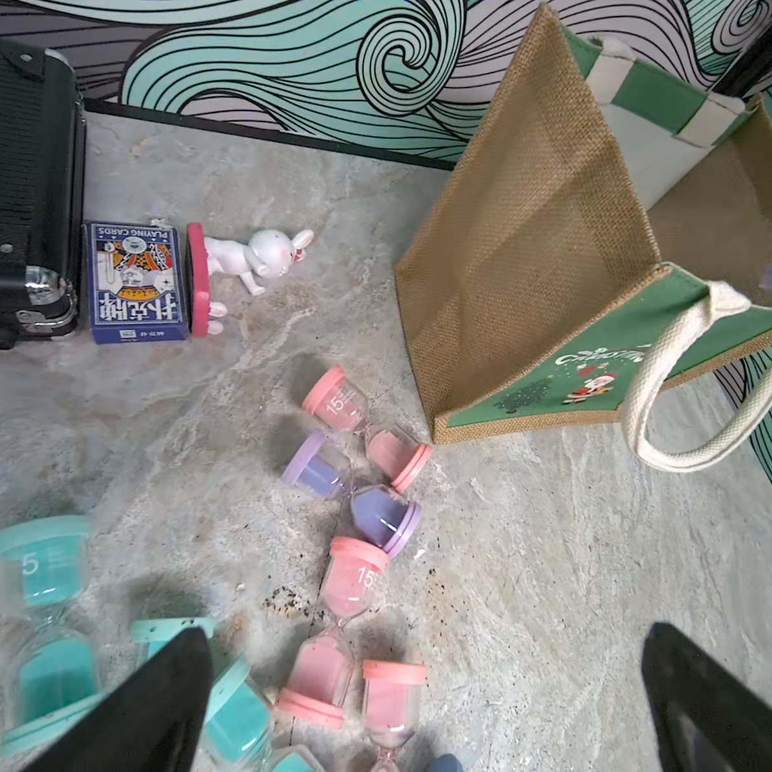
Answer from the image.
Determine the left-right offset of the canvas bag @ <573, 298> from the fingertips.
Looks like 0.09 m right.
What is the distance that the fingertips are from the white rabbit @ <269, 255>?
About 0.33 m straight-line.
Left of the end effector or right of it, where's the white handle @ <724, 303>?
The answer is right.
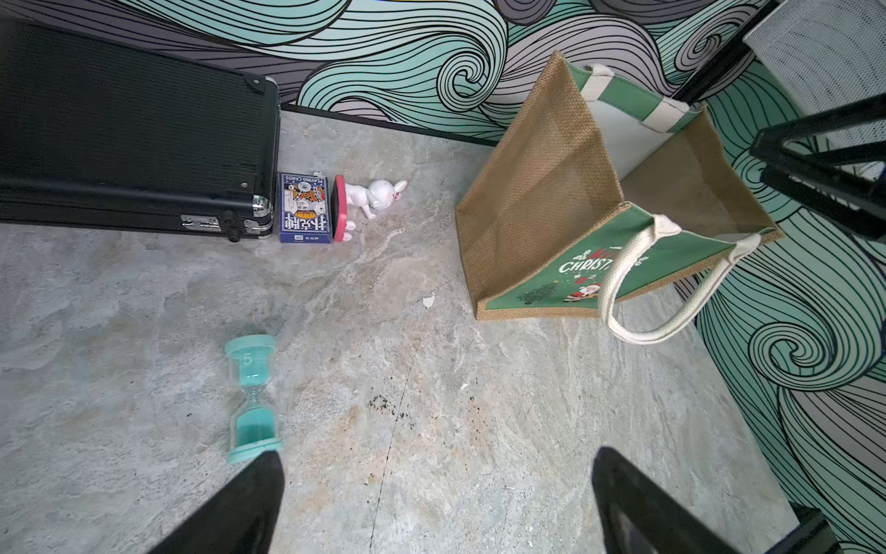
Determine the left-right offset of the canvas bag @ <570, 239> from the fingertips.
Looks like 0.13 m right.
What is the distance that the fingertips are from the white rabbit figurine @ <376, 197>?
About 0.37 m straight-line.
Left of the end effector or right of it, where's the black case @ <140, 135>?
The answer is left.
